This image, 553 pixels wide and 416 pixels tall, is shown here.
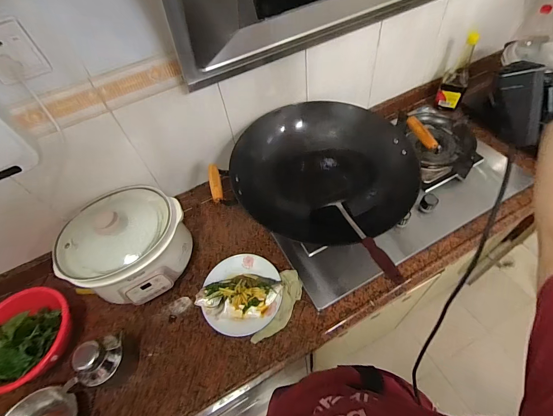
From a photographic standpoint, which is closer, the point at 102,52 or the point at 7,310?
the point at 102,52

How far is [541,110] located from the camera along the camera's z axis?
0.251 metres

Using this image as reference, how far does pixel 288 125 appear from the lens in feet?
2.489

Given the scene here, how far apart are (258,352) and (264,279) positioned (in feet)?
0.543

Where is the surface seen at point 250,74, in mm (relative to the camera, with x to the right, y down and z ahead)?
(-66, -342, 751)

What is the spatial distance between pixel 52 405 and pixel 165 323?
268 mm

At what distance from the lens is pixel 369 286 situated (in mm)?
758

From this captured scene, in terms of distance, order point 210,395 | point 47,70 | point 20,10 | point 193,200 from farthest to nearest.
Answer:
point 193,200 > point 210,395 > point 47,70 > point 20,10

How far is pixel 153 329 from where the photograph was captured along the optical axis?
2.503ft

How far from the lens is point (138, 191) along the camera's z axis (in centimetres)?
76.2

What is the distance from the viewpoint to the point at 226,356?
71.0 centimetres

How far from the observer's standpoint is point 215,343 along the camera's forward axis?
726 mm

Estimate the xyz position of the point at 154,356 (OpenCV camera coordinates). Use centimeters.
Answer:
(-28.8, 34.9, 72.6)

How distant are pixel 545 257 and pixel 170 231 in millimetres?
664

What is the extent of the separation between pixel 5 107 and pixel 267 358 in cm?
74.7

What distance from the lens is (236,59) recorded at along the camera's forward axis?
64.2 centimetres

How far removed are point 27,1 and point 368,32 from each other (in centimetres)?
77.0

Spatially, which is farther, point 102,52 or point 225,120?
point 225,120

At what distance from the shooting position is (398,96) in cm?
107.3

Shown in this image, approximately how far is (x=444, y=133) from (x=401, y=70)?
26.5 cm

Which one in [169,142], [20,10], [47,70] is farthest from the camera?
[169,142]

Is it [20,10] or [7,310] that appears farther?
[7,310]

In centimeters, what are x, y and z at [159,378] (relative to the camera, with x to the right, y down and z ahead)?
(-26.5, 38.5, 69.8)
